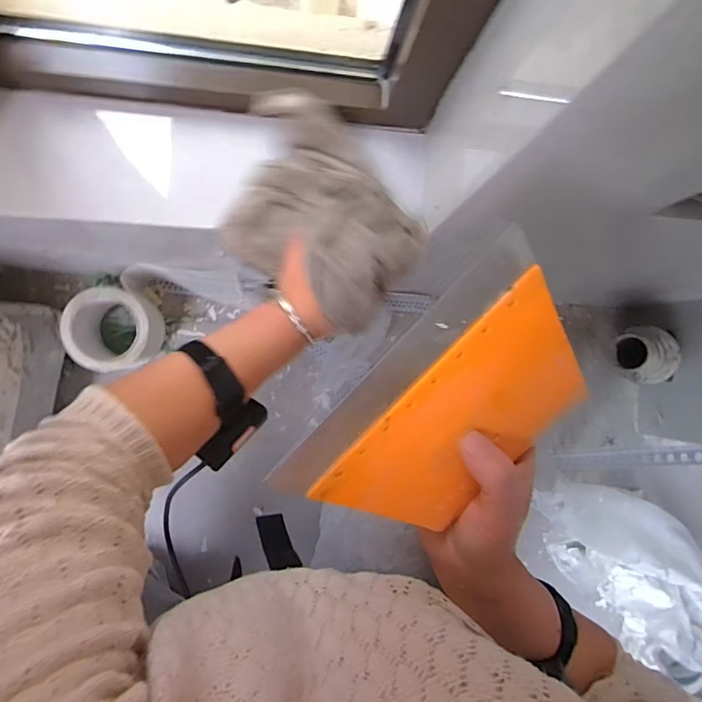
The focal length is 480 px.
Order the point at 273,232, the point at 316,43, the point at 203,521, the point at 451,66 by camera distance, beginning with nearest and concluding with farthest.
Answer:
the point at 451,66, the point at 273,232, the point at 316,43, the point at 203,521

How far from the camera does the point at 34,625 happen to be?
0.637 feet

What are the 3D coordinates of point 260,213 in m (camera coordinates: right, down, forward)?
(-0.087, -0.132, 0.458)

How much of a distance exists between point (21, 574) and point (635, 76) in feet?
2.989

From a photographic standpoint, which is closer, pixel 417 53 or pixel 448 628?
pixel 448 628

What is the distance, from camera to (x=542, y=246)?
90.1cm

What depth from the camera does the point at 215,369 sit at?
36.5 centimetres

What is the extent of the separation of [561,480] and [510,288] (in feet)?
2.280

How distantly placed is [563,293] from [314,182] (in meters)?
0.630

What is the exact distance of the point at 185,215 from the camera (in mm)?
468

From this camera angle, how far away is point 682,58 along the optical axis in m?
0.635

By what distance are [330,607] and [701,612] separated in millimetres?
759

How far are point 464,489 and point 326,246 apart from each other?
0.235 m

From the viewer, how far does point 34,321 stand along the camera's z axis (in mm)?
631

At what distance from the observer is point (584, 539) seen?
76.0 cm

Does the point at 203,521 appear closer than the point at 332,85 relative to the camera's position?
No

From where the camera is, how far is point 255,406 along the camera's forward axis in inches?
16.89

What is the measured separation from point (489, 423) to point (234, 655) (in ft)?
0.607

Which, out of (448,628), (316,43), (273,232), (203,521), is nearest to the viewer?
(448,628)

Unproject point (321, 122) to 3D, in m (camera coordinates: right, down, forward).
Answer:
(-0.027, -0.214, 0.450)

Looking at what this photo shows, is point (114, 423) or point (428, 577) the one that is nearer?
point (114, 423)

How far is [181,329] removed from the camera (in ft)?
2.437

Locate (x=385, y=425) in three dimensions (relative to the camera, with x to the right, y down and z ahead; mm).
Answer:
(18, 39, 251)
